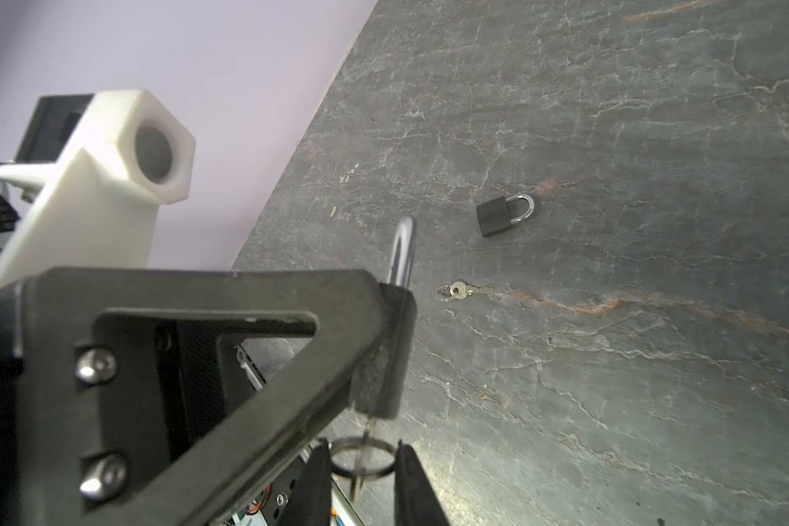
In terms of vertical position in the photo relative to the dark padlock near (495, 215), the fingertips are further down.
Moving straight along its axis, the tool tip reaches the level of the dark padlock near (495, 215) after 26.2 centimetres.
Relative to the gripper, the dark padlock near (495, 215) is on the right.
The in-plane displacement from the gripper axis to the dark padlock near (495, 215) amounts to 13.2 centimetres right and 2.9 centimetres down.
